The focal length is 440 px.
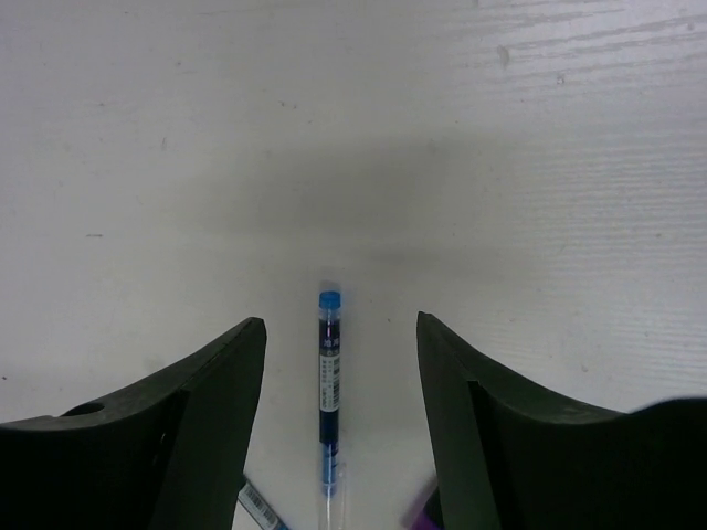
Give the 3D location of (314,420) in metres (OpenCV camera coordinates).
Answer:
(-0.021, 0.077, 0.221)

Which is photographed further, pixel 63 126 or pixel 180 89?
pixel 63 126

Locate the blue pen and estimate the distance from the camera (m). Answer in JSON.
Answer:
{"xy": [328, 381], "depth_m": 0.203}

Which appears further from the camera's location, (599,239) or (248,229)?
(248,229)

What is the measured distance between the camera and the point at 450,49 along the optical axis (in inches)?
5.97

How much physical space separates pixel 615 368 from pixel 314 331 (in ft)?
0.42

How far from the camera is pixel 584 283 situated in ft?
0.54

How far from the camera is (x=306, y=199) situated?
18.4 centimetres

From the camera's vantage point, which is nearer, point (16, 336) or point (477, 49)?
point (477, 49)

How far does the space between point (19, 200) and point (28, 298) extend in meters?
0.06

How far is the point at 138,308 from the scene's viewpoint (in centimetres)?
22.7

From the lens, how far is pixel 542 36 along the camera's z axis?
0.470ft

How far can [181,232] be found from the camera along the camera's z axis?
20.5cm

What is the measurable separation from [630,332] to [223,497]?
0.15 m

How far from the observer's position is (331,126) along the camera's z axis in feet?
0.56

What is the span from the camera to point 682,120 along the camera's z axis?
0.462 feet

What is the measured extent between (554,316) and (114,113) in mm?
208

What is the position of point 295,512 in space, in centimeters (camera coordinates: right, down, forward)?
(-3.4, 13.9, 24.6)
